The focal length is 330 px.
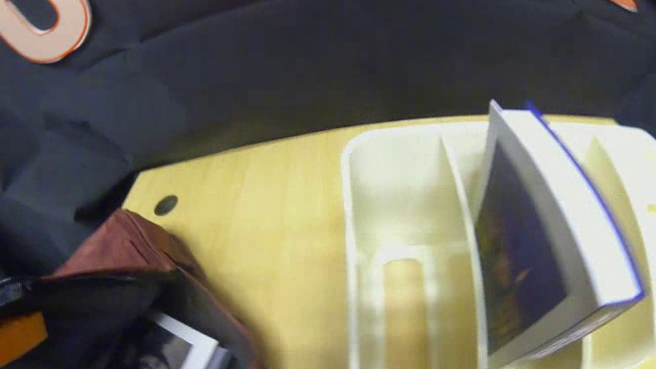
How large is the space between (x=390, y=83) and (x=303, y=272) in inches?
13.59

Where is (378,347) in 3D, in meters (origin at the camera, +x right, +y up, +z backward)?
(0.058, -0.186, -0.284)

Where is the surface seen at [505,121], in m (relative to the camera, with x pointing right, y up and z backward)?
(0.109, 0.049, -0.172)

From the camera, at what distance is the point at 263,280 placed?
15.09 inches

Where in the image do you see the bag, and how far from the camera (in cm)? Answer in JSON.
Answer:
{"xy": [121, 250], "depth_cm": 34.0}

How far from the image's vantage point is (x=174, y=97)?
0.480 m

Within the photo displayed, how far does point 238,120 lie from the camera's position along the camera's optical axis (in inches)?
21.42

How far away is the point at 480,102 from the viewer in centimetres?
49.7

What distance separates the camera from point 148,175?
644 millimetres

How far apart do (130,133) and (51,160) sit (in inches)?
7.42

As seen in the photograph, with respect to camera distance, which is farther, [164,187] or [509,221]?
[164,187]

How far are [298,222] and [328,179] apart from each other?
0.097 m

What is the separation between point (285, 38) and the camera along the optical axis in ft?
1.297

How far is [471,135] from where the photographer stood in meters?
0.251

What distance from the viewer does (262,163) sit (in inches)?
22.52

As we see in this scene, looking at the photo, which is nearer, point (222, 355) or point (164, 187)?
point (222, 355)

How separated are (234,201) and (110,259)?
0.230 meters

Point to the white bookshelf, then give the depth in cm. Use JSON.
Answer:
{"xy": [399, 210], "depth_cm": 32.7}

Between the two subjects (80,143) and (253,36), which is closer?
(253,36)
